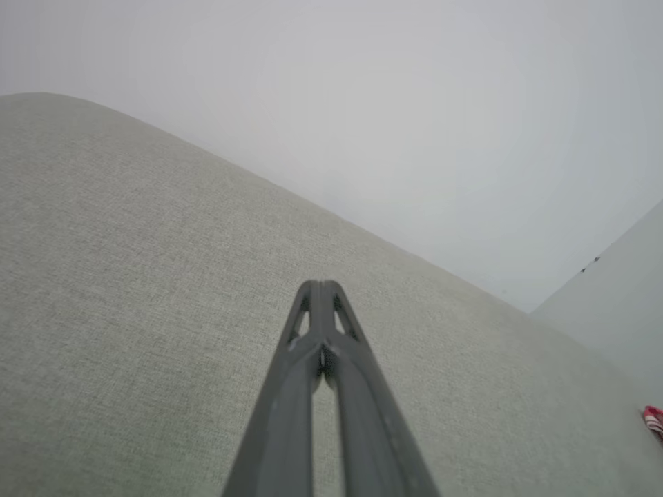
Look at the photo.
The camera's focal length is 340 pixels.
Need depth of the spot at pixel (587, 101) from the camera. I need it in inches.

19.6 inches

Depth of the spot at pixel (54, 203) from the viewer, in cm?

23.4 centimeters

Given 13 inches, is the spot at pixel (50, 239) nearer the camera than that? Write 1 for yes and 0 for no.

1

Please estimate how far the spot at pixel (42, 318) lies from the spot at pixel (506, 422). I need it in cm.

33.5 centimeters

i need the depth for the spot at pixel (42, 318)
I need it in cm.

17.5 centimeters

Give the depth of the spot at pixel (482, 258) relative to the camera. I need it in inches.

26.7 inches

